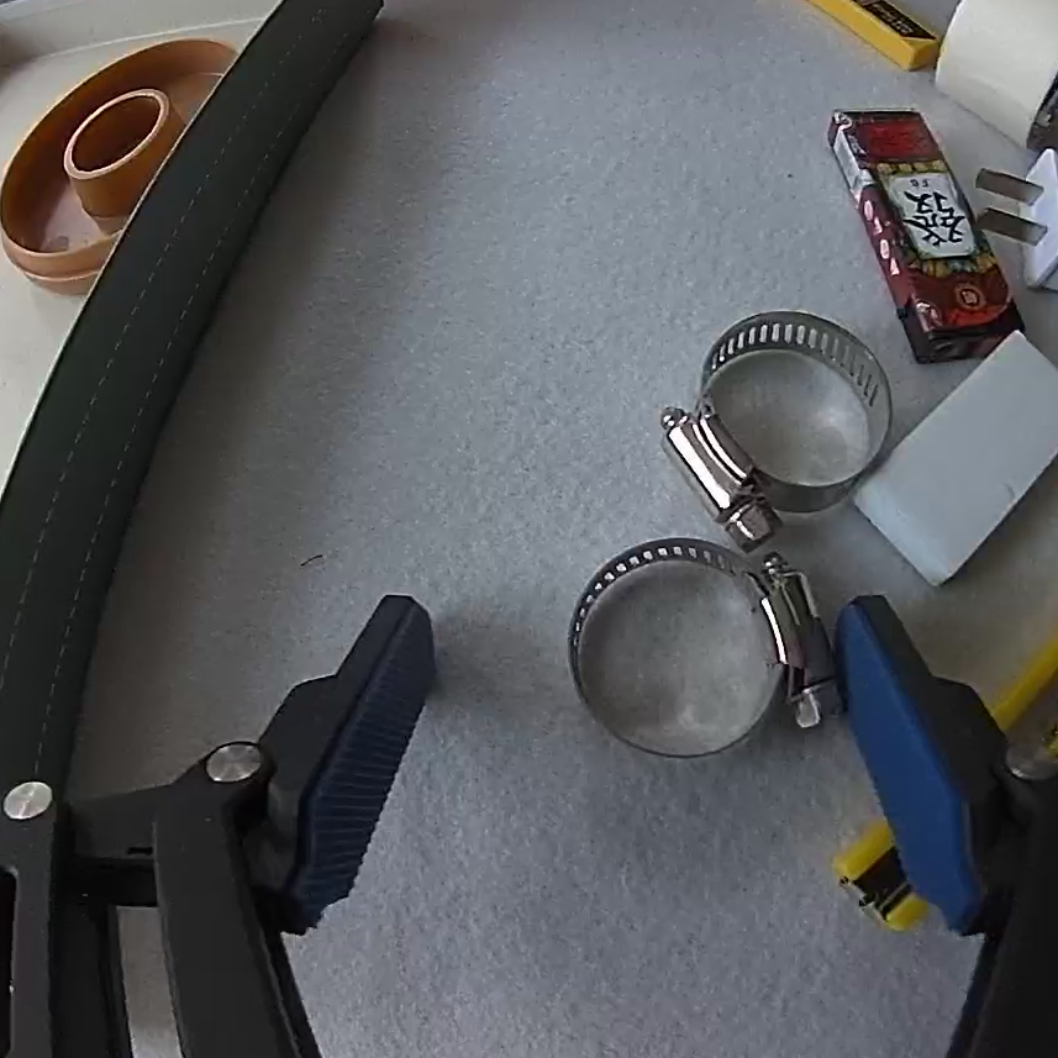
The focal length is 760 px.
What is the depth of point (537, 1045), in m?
0.090
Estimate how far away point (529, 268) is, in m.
0.155
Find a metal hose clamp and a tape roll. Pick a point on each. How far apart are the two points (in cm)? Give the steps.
Metal hose clamp: at (743, 500), depth ≈ 12.1 cm
Tape roll: at (1031, 26), depth ≈ 13.9 cm
Difference in the image plane ≈ 12.7 cm
Depth difference = 13.9 - 12.1 = 1.8 cm
Straight-line distance = sqrt(difference in the image plane^2 + depth difference^2) = sqrt(12.7^2 + 1.8^2) = 12.8 cm
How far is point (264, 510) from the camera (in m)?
0.131
